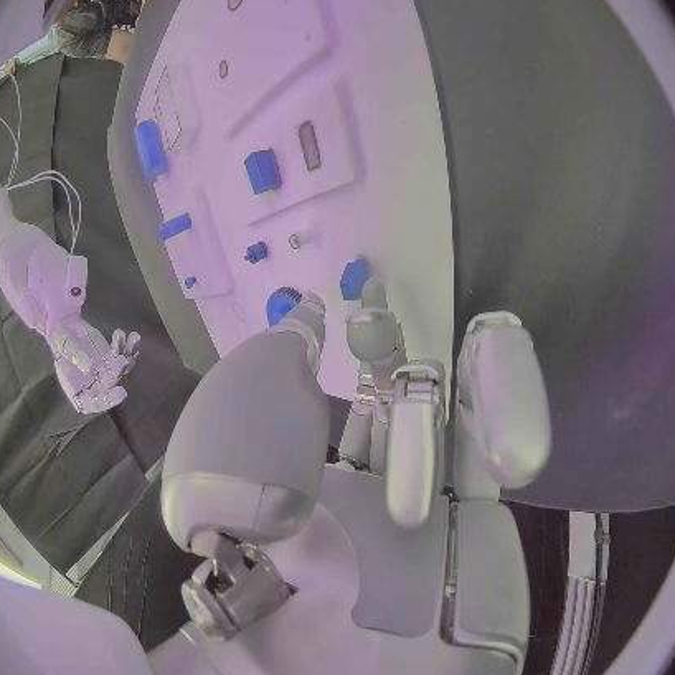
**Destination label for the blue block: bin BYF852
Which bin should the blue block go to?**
Bin BYF852

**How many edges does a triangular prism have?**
A triangular prism has nine edges.

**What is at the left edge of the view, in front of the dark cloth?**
A white robotic arm and hand

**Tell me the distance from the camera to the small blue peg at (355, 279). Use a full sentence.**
From the lens, the small blue peg at (355, 279) is about 13.6 cm away.

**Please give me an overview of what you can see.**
A grey robotic hand reaches toward a pale table that looks pinkish under the light. Several blue pieces of different shapes lie on the table, along with pale boards, one of which has an oblong slot. Off to the left, another robotic arm and hand is visible against dark cloth.

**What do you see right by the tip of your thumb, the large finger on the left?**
A blue piece with a ribbed edge

